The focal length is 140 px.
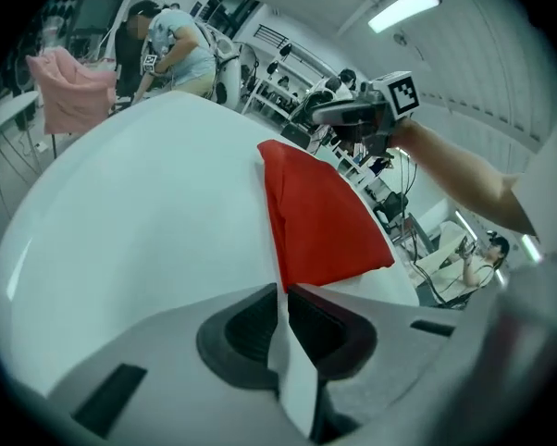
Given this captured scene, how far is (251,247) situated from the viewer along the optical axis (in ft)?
0.443

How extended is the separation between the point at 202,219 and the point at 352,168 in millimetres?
4462

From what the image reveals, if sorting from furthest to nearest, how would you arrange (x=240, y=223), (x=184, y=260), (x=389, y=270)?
(x=389, y=270)
(x=240, y=223)
(x=184, y=260)

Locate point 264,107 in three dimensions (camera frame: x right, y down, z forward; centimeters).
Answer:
(-41.6, -318.1, 316.4)

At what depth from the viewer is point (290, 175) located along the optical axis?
16.8 cm

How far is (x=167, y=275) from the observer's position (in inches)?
3.20

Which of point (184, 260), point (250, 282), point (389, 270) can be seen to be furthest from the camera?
point (389, 270)

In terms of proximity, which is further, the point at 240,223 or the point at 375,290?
the point at 375,290

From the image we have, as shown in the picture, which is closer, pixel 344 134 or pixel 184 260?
pixel 184 260

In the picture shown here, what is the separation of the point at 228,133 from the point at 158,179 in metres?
0.191

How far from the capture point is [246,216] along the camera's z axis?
155 mm

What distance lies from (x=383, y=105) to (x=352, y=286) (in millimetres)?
289

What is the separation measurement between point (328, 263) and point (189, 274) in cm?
13.2

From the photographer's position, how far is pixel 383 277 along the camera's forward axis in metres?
0.259

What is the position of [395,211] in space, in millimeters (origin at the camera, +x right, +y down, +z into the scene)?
(2475, -222, 2426)

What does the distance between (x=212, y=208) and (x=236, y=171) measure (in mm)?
82

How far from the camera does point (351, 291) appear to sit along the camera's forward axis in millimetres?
174

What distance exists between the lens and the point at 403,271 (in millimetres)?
371

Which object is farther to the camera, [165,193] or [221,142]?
[221,142]

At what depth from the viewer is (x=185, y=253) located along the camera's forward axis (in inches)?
3.82

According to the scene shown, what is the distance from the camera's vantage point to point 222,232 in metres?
0.127

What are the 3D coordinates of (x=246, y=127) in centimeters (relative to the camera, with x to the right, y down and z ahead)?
(-8.5, -25.0, 31.6)

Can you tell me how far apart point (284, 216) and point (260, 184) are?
75 mm
